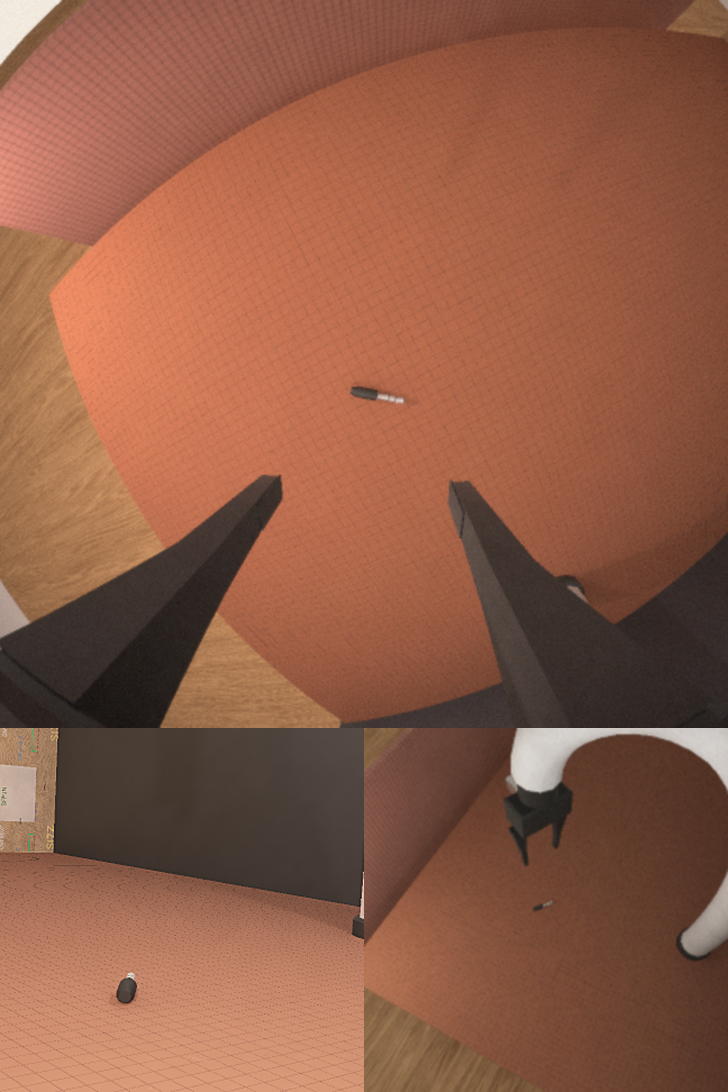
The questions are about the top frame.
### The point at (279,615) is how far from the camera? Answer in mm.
around 428 millimeters

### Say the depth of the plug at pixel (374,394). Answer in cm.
around 37.1 centimeters

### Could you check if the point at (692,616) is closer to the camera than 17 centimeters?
no

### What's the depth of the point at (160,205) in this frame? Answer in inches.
around 14.9 inches

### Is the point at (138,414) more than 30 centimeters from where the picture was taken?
yes

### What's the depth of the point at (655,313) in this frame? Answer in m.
around 0.348 meters

